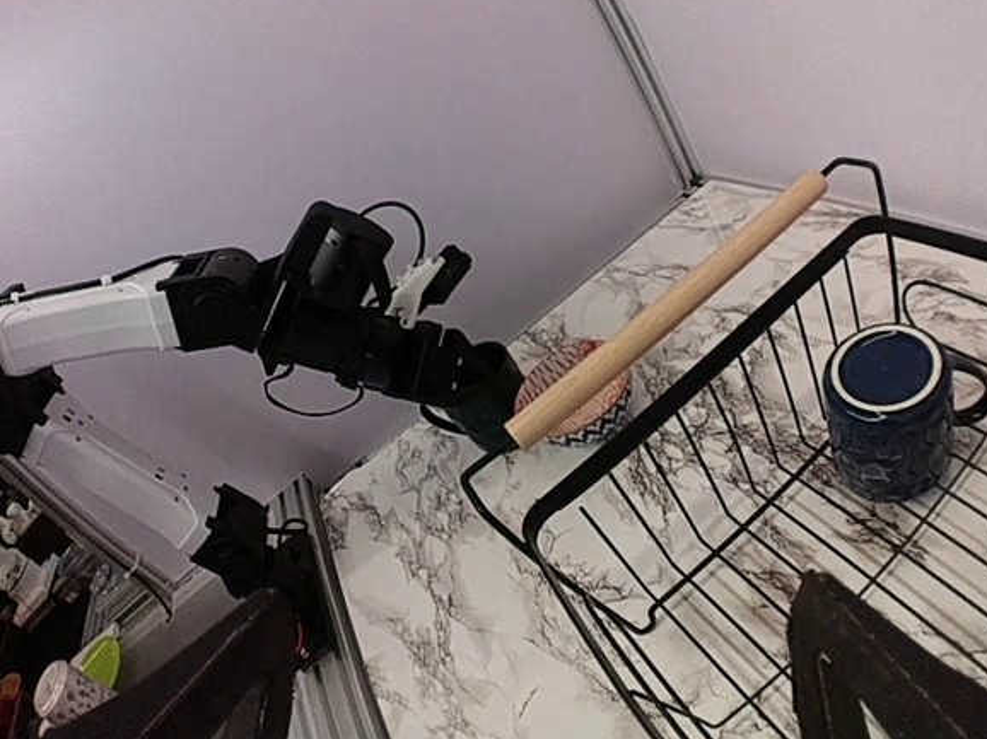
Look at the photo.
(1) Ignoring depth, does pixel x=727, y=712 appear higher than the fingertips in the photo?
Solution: No.
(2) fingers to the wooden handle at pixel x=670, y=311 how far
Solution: roughly 23.6cm
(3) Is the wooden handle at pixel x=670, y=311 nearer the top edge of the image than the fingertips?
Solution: Yes.
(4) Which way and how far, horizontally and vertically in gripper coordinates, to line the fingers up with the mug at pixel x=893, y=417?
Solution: The alignment correction needed for the mug at pixel x=893, y=417 in the gripper's own frame is 20.0cm right and 8.0cm down.
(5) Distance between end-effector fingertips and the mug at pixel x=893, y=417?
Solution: I'd put it at 27.4cm.
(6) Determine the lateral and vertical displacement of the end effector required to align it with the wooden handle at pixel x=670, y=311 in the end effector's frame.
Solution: It's 7.4cm right and 3.9cm down in the gripper's frame.
